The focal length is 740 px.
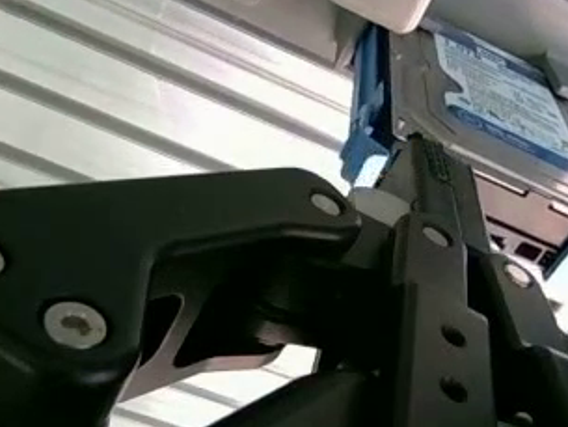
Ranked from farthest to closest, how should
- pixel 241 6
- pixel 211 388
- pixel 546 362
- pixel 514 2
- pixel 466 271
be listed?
pixel 211 388 → pixel 241 6 → pixel 514 2 → pixel 466 271 → pixel 546 362

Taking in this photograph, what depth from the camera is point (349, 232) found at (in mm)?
116

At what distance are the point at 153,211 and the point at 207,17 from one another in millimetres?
278

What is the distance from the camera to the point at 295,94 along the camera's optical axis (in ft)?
1.229

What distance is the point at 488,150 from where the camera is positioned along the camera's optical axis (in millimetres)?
228

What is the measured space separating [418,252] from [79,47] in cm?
29.9

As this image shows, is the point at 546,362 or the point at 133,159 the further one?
the point at 133,159

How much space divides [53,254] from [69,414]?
19 millimetres

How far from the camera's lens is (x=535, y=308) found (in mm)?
114

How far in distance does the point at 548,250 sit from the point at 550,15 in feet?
0.492

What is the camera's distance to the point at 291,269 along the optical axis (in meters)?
0.111

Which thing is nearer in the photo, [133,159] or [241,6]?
[241,6]

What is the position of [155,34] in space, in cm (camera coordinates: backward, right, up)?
(-36.6, -6.1, 8.6)

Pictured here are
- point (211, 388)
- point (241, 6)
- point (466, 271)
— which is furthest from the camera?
point (211, 388)

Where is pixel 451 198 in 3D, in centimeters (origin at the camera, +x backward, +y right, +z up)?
(-14.5, 3.4, 0.3)

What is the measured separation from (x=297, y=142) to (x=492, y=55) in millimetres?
113

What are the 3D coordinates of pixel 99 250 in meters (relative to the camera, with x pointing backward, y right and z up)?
(-0.087, -0.021, -0.004)

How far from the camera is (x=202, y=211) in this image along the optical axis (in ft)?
0.333

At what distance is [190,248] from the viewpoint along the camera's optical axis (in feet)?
0.310

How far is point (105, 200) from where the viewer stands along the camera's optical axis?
0.315ft

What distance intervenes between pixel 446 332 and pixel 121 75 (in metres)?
0.313

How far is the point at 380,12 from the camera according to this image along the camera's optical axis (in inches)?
8.06
